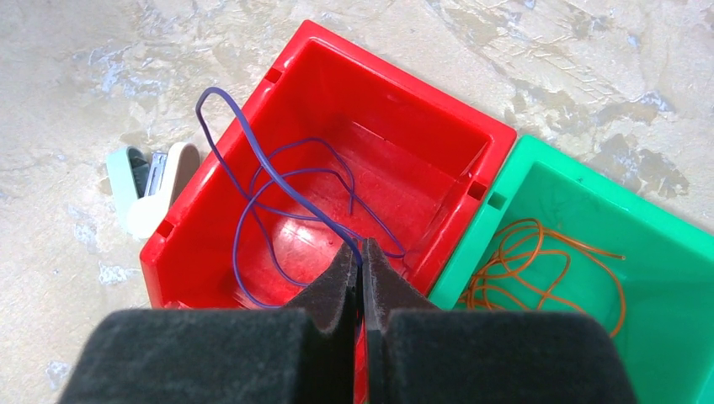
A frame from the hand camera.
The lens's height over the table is 24.1 cm.
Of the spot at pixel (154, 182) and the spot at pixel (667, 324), the spot at pixel (154, 182) is lower.
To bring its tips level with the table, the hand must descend 9.1 cm.
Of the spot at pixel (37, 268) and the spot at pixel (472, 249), the spot at pixel (37, 268) is lower.
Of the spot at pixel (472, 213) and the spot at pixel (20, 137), the spot at pixel (472, 213) is higher.
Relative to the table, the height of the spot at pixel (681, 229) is 7.9 cm.
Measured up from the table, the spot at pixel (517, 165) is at 8.1 cm.
